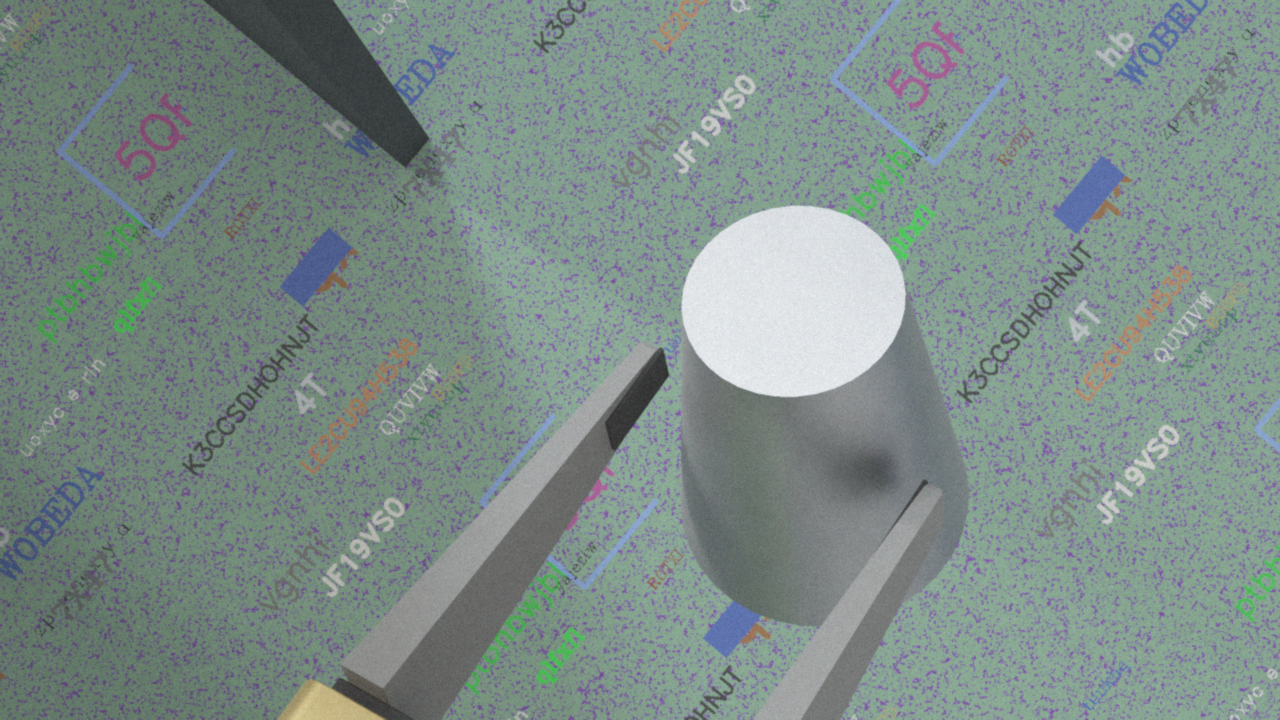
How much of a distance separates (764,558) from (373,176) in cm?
92.2

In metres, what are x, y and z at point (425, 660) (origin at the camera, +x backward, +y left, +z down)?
(-0.763, 0.050, 0.071)

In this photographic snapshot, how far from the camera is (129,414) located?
169.2cm

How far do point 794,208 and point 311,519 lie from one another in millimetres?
952

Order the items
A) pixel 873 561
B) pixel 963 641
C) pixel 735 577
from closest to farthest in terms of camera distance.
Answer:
pixel 873 561, pixel 735 577, pixel 963 641

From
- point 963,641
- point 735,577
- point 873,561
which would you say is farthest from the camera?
point 963,641

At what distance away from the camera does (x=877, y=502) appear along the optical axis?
78.3 centimetres

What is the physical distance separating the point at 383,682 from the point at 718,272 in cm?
12.3

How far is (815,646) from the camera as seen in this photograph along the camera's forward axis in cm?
74.9

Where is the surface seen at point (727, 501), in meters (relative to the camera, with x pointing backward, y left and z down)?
(-0.790, -0.021, 0.034)

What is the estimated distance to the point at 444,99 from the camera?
1.696 m

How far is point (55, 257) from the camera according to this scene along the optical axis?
169.4 centimetres

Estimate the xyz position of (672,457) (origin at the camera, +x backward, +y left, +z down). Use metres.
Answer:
(-1.692, -0.017, 0.051)

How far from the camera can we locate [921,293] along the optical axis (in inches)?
66.69

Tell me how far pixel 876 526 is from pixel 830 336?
6.2cm

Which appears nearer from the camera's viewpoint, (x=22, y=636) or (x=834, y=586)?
(x=834, y=586)

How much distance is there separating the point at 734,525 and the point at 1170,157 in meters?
0.945

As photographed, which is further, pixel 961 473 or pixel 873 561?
pixel 961 473

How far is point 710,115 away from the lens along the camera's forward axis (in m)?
1.696

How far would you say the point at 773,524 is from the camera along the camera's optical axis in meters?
0.787

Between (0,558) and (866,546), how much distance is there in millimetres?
978

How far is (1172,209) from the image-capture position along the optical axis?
5.561ft

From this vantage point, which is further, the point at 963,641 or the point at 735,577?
the point at 963,641
